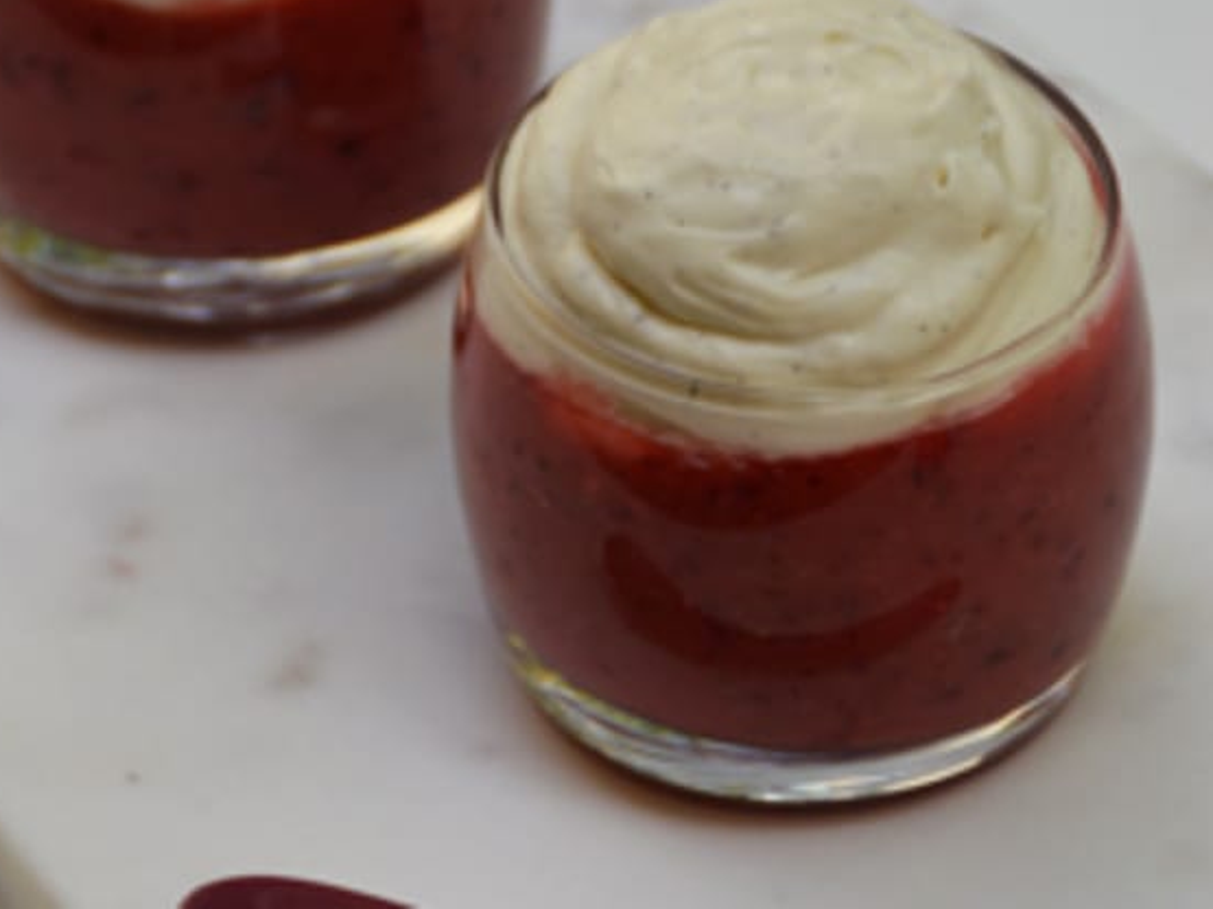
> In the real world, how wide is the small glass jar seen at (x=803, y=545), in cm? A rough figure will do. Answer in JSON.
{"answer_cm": 7}
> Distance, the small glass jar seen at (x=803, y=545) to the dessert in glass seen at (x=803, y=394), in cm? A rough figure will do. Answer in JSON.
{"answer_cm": 2}
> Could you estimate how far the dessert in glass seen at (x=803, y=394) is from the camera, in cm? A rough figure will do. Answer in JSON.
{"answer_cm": 46}
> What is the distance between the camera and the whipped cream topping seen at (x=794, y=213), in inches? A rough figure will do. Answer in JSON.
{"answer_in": 18}
